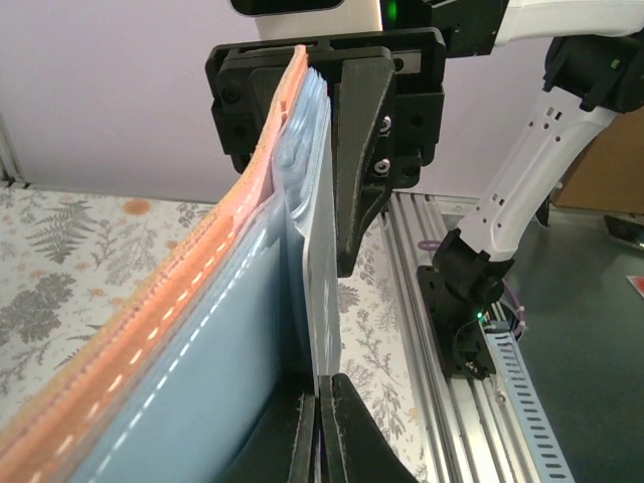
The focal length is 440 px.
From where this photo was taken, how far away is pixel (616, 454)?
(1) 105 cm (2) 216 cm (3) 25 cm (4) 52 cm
4
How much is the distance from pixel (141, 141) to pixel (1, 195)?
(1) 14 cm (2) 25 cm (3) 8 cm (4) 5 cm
2
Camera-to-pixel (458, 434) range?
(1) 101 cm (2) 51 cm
2
